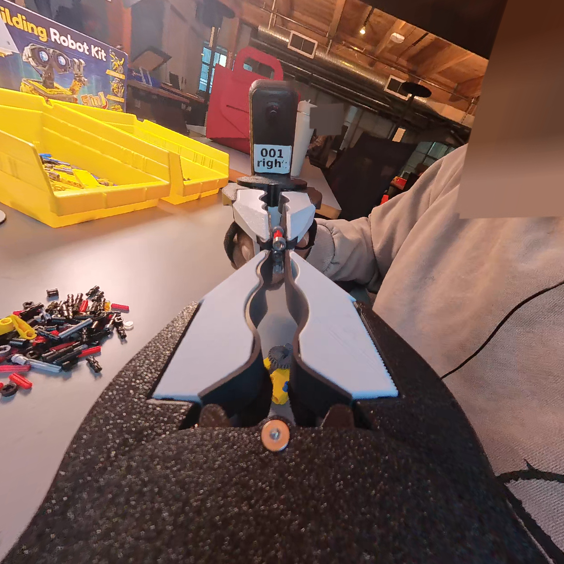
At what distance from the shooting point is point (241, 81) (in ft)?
2.923

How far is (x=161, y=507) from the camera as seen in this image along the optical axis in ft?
0.140

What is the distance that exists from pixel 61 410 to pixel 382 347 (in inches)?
8.38

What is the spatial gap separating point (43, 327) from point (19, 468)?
104 mm

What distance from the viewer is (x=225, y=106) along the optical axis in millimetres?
932

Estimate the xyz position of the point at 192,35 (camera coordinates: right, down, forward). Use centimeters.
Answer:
(-147.9, -406.7, 401.8)

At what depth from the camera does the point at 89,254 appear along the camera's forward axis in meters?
0.303

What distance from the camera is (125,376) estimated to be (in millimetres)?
68

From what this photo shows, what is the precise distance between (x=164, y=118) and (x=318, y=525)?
3.695 feet

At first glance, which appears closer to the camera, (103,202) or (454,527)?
(454,527)

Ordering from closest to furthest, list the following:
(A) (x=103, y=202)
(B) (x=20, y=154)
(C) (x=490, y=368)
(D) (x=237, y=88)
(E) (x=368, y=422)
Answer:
(E) (x=368, y=422) < (C) (x=490, y=368) < (B) (x=20, y=154) < (A) (x=103, y=202) < (D) (x=237, y=88)

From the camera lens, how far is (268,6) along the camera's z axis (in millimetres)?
4764

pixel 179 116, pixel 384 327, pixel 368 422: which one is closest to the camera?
pixel 368 422

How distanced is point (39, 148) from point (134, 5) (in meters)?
0.361

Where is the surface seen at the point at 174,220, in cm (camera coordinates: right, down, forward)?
(-20.0, -11.4, 45.5)

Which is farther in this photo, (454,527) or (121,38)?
(121,38)

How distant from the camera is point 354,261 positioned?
402 mm

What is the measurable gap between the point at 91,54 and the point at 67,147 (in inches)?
8.15

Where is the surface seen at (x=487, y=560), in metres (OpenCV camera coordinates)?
(0.032, 0.043, 0.038)

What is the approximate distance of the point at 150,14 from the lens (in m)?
0.805

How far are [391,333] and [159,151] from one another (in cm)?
50.4

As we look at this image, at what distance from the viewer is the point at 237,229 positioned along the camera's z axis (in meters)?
0.229

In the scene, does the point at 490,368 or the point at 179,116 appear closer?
the point at 490,368
